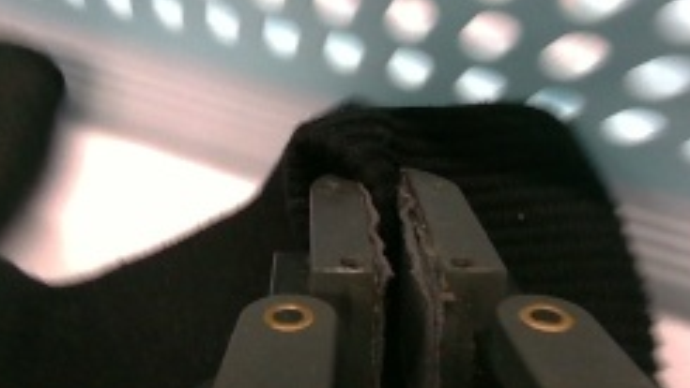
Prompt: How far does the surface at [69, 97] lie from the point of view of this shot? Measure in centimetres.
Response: Roughly 16.2 centimetres.

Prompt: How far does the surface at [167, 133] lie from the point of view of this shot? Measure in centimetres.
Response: Roughly 15.4 centimetres.

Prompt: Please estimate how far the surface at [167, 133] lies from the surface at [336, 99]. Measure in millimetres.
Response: Roughly 44 millimetres.

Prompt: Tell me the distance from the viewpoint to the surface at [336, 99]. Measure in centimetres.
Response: Roughly 14.8 centimetres.

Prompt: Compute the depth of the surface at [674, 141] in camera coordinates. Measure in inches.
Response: Roughly 4.6 inches.

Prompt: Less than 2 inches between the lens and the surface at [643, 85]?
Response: No.

